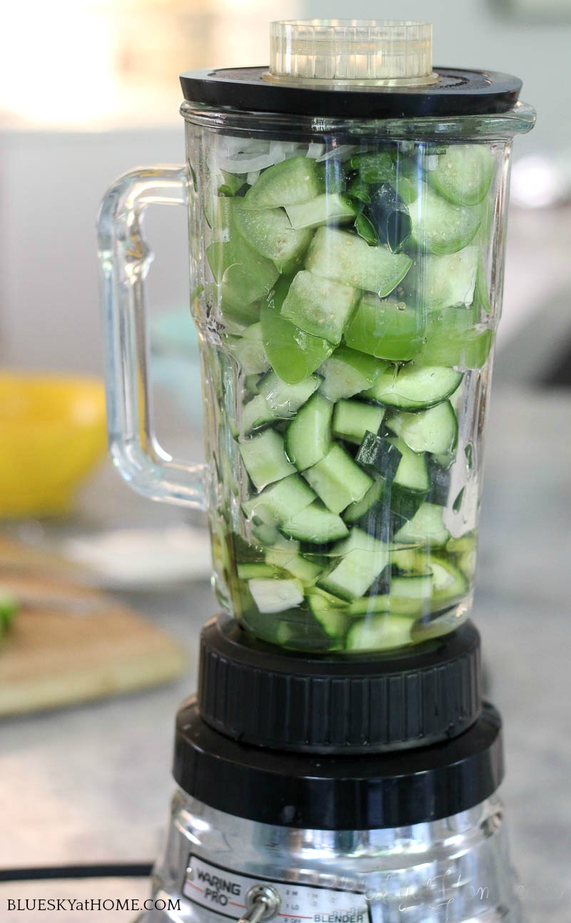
Which is physically bigger? the blender handle at (134, 338) or the glass blender jar at (331, 330)
Answer: glass blender jar
Does the glass blender jar at (331, 330) fit in 200 millimetres of space side to side? (yes/no)
Answer: yes
I need the length of the clear lid cap at (350, 53). I need it in mm. Leave out the unit.
Answer: 57
From the image, estimate how long the blender lid at (354, 75) really is. I need it in mm. Leave out the unit.
Answer: 119
